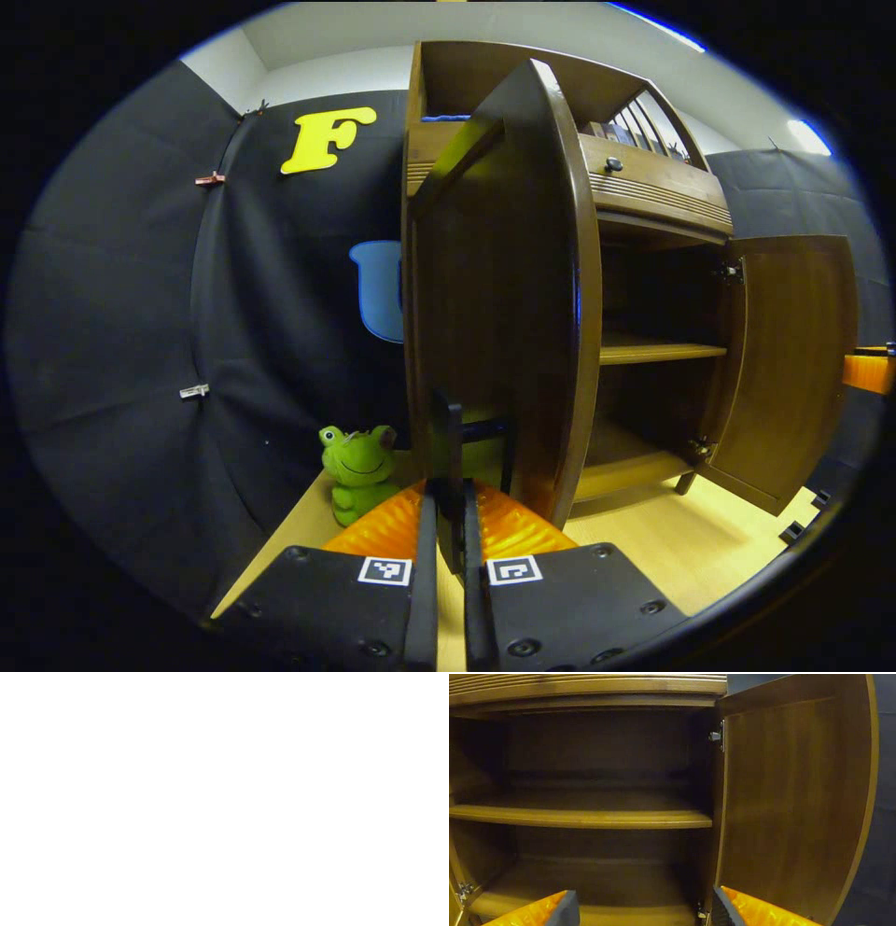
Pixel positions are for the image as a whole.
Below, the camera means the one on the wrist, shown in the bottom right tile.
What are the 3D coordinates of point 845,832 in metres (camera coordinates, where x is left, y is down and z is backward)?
(-0.142, 0.034, -0.189)

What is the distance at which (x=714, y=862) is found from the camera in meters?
0.469

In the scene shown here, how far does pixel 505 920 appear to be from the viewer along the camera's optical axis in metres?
0.101

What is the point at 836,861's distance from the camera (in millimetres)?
197

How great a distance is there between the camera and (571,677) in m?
0.367

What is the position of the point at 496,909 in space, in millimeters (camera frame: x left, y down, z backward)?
(403, 313, -500)

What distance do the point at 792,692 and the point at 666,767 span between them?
0.607 m

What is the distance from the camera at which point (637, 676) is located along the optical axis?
1.252 ft

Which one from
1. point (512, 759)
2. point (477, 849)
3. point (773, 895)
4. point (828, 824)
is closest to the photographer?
point (828, 824)

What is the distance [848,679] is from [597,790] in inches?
25.47

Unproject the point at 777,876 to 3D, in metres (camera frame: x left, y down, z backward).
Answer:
(-0.124, 0.103, -0.292)

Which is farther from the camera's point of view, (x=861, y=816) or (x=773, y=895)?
(x=773, y=895)

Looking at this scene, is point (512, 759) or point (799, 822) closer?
point (799, 822)

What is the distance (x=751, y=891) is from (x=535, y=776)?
71.5cm

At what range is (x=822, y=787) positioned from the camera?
0.709 ft

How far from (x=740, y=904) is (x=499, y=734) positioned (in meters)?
0.818

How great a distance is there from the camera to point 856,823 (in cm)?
17.6

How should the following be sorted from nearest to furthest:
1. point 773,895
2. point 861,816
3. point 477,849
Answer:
1. point 861,816
2. point 773,895
3. point 477,849

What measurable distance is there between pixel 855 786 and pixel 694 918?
51.5cm

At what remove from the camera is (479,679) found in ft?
1.125

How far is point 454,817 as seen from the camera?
419 mm

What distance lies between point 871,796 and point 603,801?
1.701 feet
